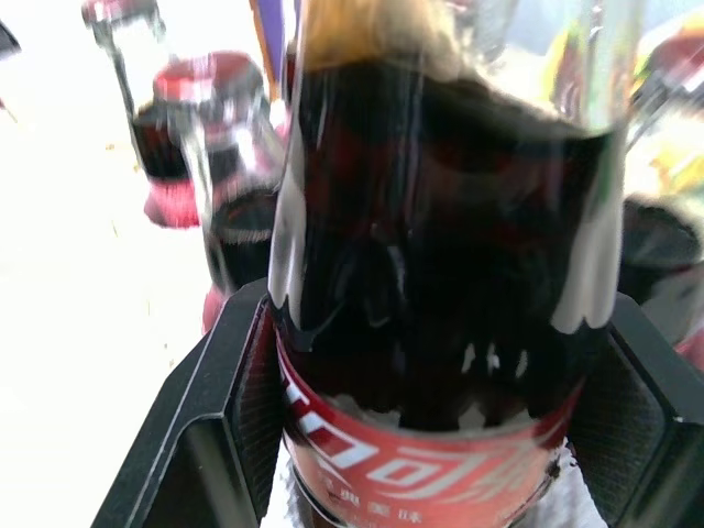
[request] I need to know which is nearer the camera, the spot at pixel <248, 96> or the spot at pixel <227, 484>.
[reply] It's the spot at pixel <227, 484>.
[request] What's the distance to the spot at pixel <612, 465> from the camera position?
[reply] 0.065 metres or so.
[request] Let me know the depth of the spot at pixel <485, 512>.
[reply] About 0.066 metres from the camera.
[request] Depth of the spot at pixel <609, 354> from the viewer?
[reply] The camera is 0.066 metres from the spot at pixel <609, 354>.
